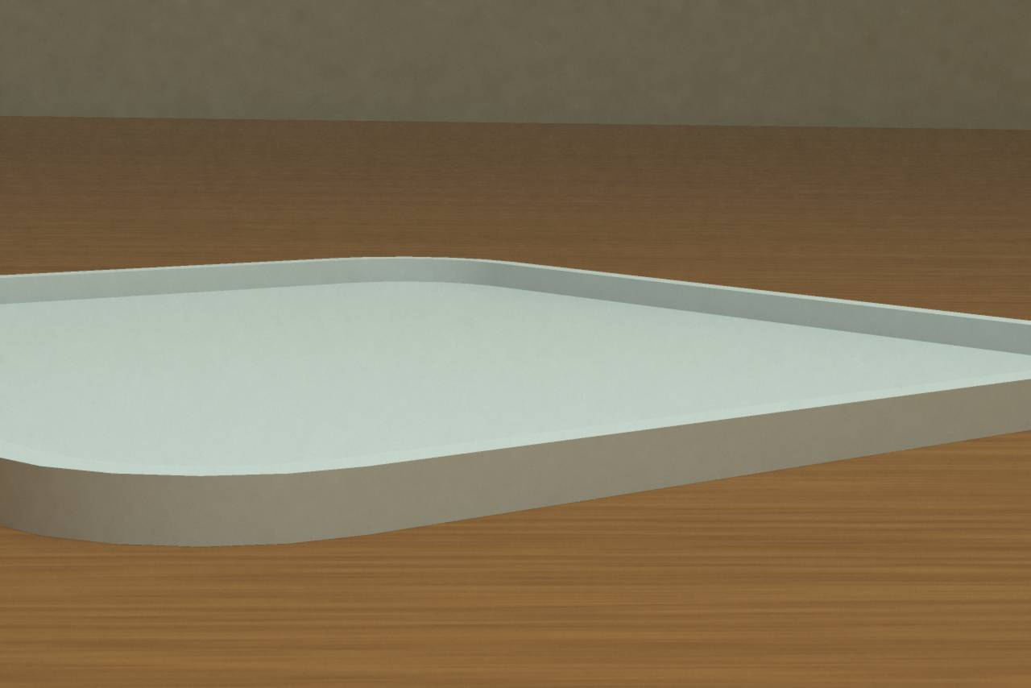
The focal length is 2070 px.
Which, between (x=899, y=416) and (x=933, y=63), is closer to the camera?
(x=899, y=416)

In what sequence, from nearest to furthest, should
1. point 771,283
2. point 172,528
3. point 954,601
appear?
point 954,601 < point 172,528 < point 771,283

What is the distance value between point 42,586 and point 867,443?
174 mm

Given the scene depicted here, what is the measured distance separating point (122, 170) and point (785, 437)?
51.00 inches

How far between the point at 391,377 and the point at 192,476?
16.5 centimetres

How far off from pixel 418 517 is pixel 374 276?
0.38 m

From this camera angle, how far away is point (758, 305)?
1.973ft

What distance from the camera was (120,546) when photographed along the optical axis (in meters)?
0.31

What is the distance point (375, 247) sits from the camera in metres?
0.89

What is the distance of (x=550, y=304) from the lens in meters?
0.64

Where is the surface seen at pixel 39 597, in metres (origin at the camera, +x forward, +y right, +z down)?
(0.280, -0.064, 0.034)

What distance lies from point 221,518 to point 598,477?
0.07 metres

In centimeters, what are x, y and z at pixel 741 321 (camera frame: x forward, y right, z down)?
(59.9, 6.5, -0.7)

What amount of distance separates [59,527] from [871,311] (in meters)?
0.31

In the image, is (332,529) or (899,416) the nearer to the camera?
(332,529)

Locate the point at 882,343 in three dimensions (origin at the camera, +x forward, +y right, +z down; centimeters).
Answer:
(55.0, 9.7, 0.0)

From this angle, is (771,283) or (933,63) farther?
(933,63)

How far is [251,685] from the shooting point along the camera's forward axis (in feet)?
0.79

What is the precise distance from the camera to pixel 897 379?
48.3cm

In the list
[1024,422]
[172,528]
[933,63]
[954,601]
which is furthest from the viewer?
[933,63]

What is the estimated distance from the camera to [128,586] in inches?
11.29

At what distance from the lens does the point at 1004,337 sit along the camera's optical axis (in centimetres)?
53.6

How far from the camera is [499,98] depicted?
399.9cm
